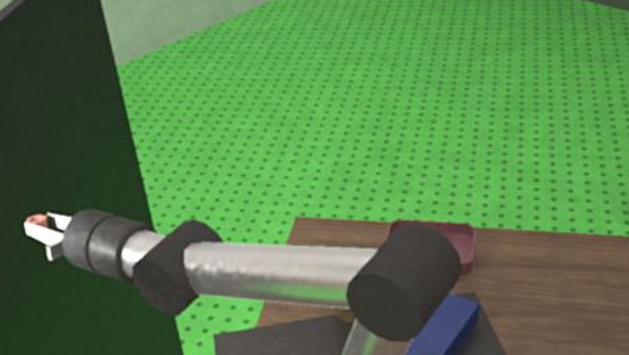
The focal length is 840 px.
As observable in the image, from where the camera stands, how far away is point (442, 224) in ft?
5.026

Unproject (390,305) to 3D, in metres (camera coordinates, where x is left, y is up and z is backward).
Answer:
(-0.067, -0.114, -0.741)

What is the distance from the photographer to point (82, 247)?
98.6cm

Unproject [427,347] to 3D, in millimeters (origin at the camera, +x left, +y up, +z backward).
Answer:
(-168, -255, -1254)

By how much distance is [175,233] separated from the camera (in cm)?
93.2

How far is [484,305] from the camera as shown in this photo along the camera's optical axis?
4.516 ft

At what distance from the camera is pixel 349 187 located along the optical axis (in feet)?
9.833

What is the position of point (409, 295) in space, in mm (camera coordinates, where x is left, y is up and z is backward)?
(-82, -101, -722)

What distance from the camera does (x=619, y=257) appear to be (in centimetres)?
145.5

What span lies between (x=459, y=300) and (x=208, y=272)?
22.87 inches

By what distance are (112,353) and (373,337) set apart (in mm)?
895

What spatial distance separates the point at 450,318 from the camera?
4.275ft

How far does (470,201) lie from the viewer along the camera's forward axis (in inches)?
112.93

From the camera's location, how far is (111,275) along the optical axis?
0.976 metres
